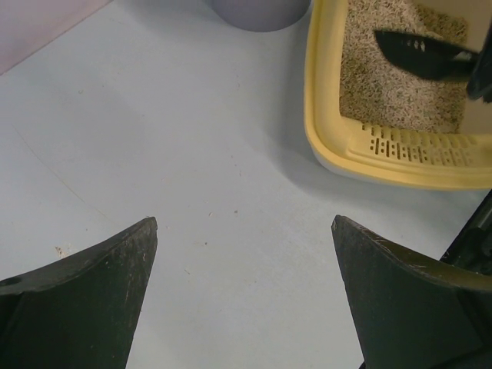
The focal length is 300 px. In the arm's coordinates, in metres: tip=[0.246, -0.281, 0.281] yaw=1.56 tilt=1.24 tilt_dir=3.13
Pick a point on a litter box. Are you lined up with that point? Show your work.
Litter box: at (361, 150)
Where the gripper would land if it went straight down: (248, 271)
Gap right in the picture ~ 0.133 m
Gap up in the picture ~ 0.127 m
Picture right, in the arm's axes = (cos(yaw), sin(yaw)) = (cos(1.56), sin(1.56)) = (0.011, 1.000)
Picture up, in the arm's axes = (-sin(yaw), cos(yaw)) = (-1.000, 0.011)
Move = gap right * picture right + gap up * picture up = 0.133 * (0.011, 1.000) + 0.127 * (-1.000, 0.011) = (-0.126, 0.134) m
New position = tip + move = (0.246, -0.281) + (-0.126, 0.134) = (0.120, -0.147) m
Distance to move = sqrt((-0.126)**2 + 0.134**2) = 0.184 m
Lined up (within 0.02 m)? 0.184 >= 0.02, so no
